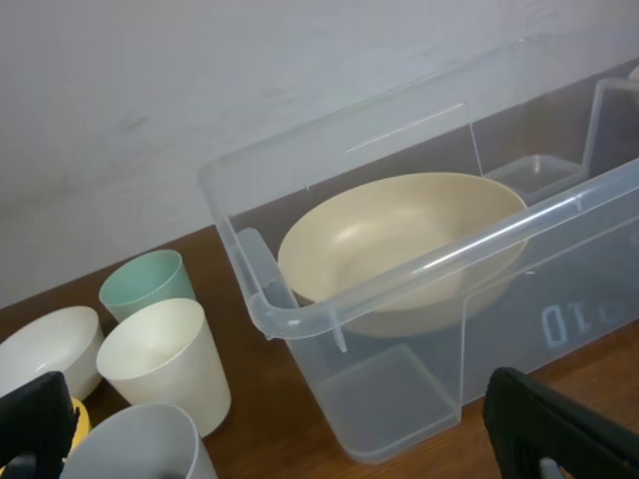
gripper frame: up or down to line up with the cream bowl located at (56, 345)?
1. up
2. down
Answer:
2. down
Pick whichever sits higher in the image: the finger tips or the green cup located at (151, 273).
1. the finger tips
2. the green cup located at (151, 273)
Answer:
2. the green cup located at (151, 273)
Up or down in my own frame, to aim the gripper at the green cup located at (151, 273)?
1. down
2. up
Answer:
1. down
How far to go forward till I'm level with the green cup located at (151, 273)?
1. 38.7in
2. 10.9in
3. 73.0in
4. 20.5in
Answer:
2. 10.9in
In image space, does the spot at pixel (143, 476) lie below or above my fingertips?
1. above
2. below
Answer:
2. below
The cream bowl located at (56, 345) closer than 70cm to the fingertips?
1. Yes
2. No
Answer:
1. Yes
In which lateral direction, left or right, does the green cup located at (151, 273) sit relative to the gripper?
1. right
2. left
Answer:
2. left
